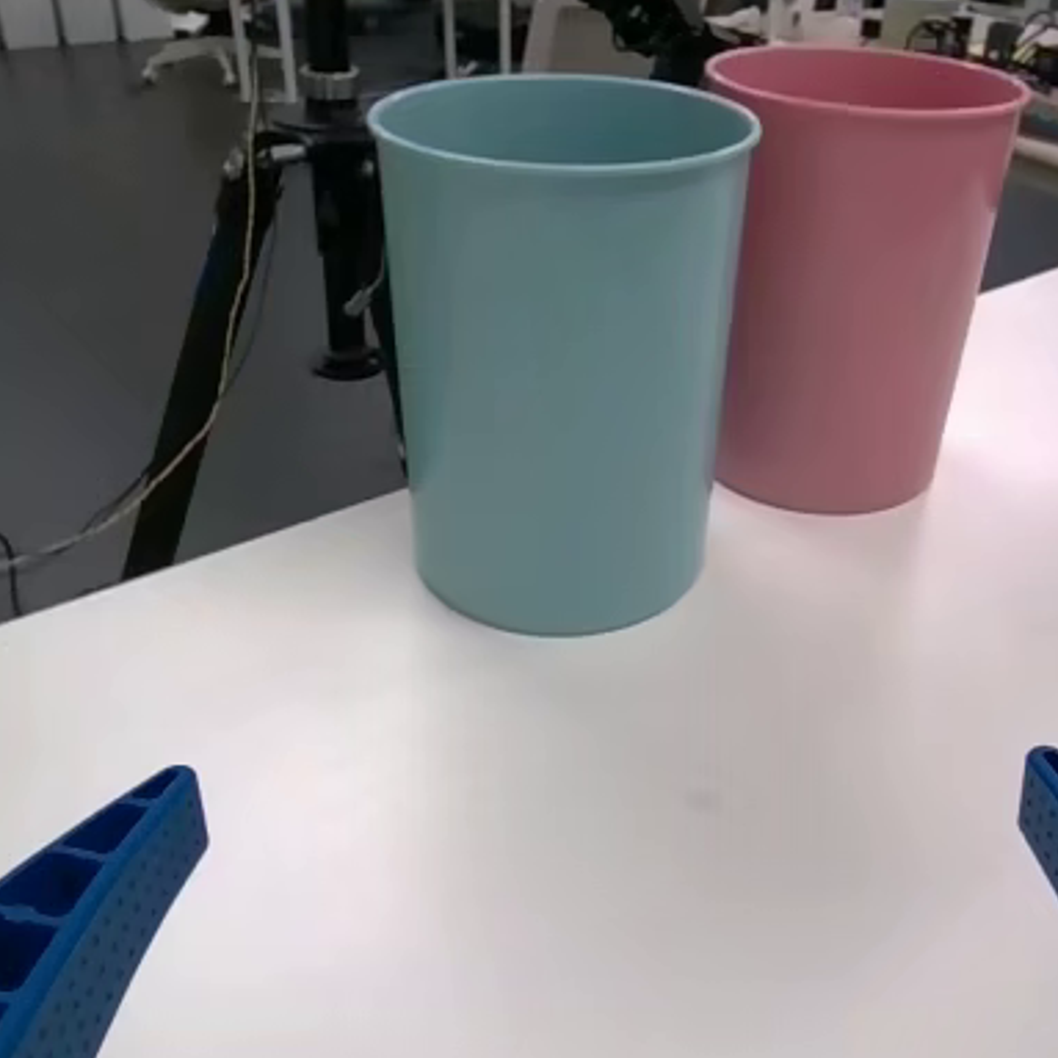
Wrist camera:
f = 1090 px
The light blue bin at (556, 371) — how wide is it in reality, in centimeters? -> roughly 14.4 cm
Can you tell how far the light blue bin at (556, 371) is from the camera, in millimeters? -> roughly 434 mm
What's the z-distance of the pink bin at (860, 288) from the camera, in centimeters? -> roughly 53.4 cm
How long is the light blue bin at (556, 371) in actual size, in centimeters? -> roughly 26.9 cm
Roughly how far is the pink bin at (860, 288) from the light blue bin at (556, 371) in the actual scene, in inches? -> roughly 7.2 in
